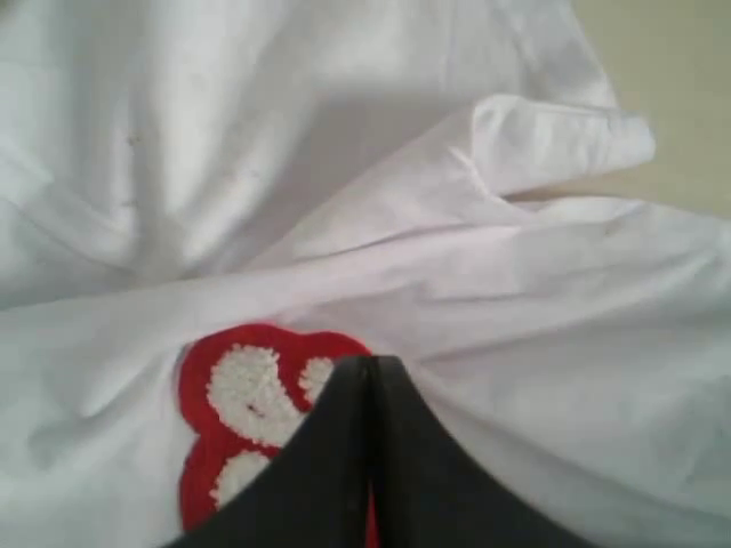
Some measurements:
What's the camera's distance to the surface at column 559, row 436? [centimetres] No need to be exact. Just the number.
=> 19
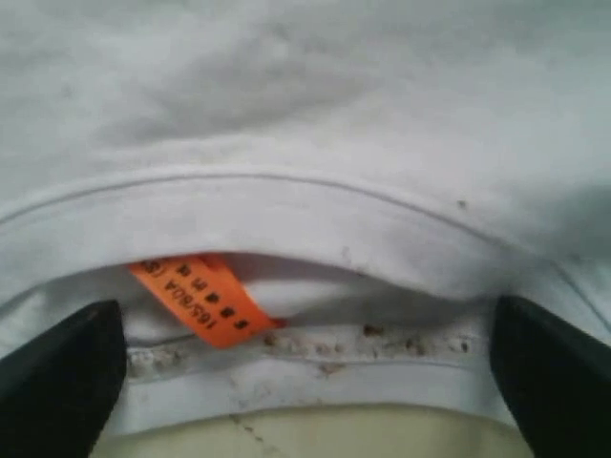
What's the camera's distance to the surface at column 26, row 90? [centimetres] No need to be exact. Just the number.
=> 11
